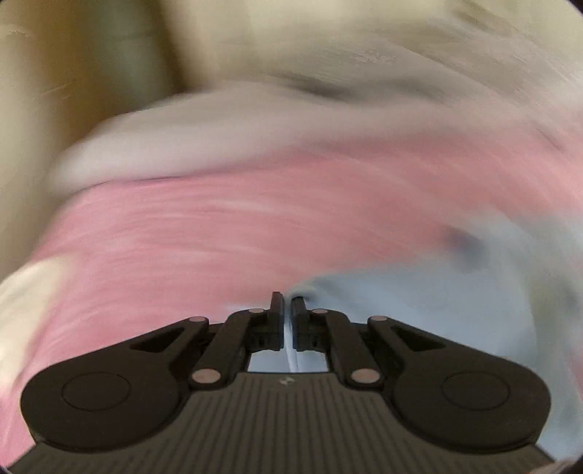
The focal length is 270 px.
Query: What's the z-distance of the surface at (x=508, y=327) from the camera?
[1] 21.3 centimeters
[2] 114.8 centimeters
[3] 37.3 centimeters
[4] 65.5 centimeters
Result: 1
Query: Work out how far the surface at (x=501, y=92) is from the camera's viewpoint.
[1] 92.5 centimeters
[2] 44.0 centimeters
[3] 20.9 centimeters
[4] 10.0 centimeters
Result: 2
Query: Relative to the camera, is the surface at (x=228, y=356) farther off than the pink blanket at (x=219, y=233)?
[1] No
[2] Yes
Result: 1
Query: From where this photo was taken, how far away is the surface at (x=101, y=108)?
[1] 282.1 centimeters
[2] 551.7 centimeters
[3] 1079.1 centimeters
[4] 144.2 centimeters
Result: 4
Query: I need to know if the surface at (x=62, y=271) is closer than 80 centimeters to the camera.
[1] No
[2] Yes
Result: 2
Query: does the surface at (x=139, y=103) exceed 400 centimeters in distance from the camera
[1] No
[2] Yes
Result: 1
